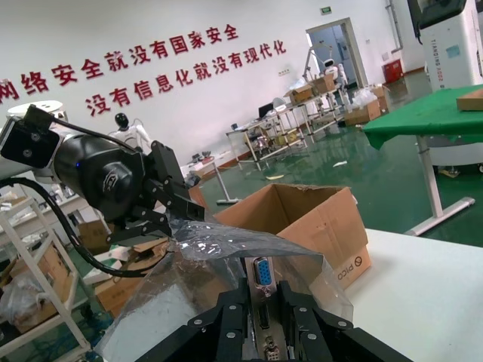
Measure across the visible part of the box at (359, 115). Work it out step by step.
Physical span ≈ 56.3 cm
Edges: (345, 122), (378, 107)
Apparent span = √((378 − 345)² + (122 − 107)²) = 36 px
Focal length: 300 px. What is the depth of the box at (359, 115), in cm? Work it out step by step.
Distance = focal length × physical span / apparent span = 300 × 56.3 / 36 = 469.2 cm
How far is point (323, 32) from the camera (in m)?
6.26
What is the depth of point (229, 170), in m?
5.52
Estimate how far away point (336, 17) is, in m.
6.21
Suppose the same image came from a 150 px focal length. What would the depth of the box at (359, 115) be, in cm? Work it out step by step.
Distance = focal length × physical span / apparent span = 150 × 56.3 / 36 = 234.6 cm
